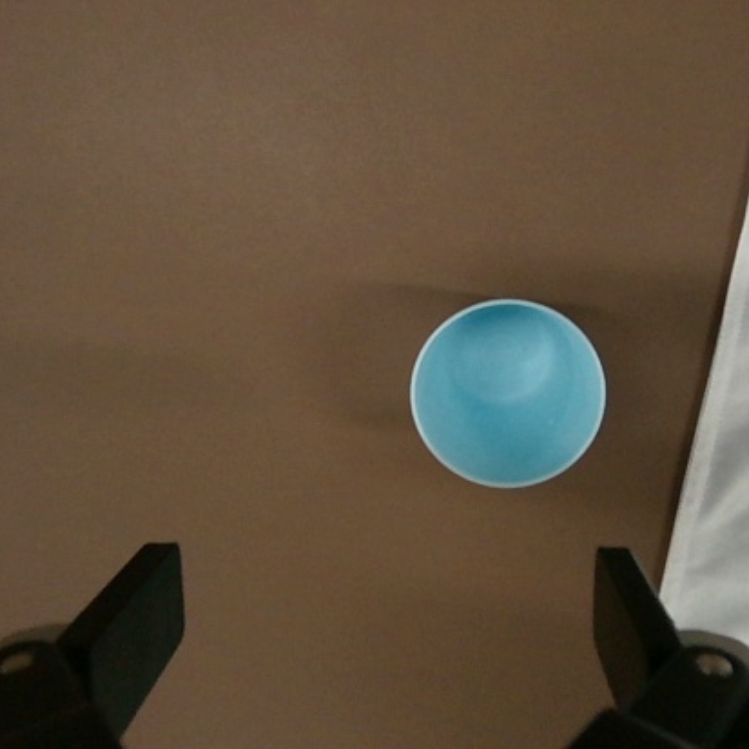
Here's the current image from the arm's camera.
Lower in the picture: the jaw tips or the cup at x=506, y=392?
the jaw tips
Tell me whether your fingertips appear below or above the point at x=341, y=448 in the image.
below
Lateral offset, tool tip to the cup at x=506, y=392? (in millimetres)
48 to the right
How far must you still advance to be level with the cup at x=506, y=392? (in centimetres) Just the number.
19.7
